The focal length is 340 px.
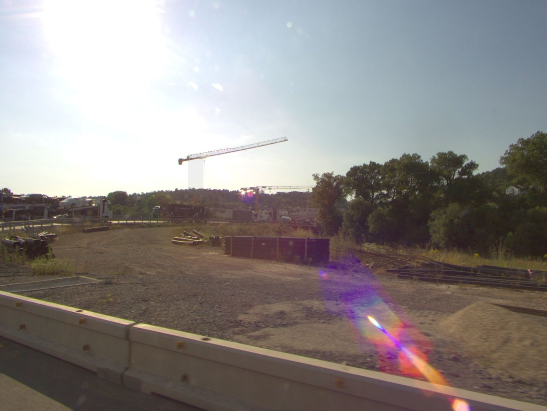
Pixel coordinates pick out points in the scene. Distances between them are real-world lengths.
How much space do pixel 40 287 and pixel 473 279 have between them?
39.6 feet

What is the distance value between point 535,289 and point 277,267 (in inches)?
326

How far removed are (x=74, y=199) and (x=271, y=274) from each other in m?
53.5

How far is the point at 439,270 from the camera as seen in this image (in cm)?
1177

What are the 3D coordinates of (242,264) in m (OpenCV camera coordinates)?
(-1.29, 2.37, 14.16)

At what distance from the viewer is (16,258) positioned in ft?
43.8

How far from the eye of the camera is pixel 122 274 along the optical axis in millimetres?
10909

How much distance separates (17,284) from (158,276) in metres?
3.43

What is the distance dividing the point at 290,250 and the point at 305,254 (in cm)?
85

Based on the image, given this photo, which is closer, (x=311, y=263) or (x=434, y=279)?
(x=434, y=279)

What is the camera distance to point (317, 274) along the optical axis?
11.7 m

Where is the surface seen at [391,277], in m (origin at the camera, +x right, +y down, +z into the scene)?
(3.94, 2.32, 11.11)

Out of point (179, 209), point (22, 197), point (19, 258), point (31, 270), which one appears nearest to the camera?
point (31, 270)

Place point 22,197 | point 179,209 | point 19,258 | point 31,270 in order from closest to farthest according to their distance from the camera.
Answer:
point 31,270, point 19,258, point 22,197, point 179,209

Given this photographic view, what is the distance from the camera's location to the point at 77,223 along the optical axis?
1838 inches

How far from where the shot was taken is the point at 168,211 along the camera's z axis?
75.5m

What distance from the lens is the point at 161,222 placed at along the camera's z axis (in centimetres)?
6180

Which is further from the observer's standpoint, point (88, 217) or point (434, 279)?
point (88, 217)

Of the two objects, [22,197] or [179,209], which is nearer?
[22,197]

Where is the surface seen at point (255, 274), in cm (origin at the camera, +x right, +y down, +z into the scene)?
(-62, 227, 1149)

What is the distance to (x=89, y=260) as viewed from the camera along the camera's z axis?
50.2 feet

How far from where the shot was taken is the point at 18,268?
10883mm

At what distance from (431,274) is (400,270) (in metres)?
1.40
